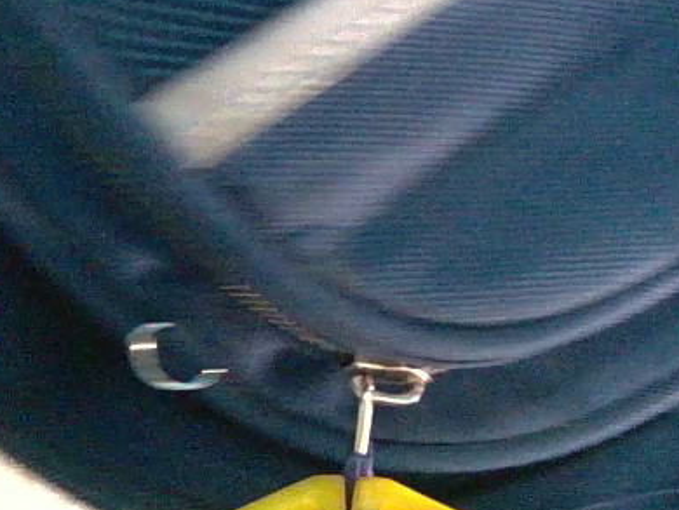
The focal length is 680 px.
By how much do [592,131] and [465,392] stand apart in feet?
0.151

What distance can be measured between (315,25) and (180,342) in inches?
1.88

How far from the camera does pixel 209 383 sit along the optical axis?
0.332 feet

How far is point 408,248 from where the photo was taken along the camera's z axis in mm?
94

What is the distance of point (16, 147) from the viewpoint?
9.1cm

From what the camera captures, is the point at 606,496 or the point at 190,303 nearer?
the point at 190,303

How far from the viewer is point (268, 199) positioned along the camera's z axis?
87mm

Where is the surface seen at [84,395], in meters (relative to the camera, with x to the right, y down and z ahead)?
(-0.041, 0.023, 0.109)

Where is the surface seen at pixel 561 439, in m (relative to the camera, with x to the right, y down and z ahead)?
(0.039, 0.032, 0.117)

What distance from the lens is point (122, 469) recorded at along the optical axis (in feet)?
0.362

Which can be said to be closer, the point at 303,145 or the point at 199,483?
the point at 303,145

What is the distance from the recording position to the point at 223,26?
8.3cm

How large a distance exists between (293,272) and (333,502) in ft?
0.097

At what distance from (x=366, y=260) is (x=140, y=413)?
0.048 m

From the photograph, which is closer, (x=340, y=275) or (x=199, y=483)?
(x=340, y=275)

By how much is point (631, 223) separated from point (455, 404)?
0.040m

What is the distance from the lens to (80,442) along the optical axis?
109mm

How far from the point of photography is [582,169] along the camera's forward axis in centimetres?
9.9

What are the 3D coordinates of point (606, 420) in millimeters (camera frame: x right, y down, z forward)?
(47, 29, 118)

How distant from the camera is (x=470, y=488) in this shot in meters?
0.121
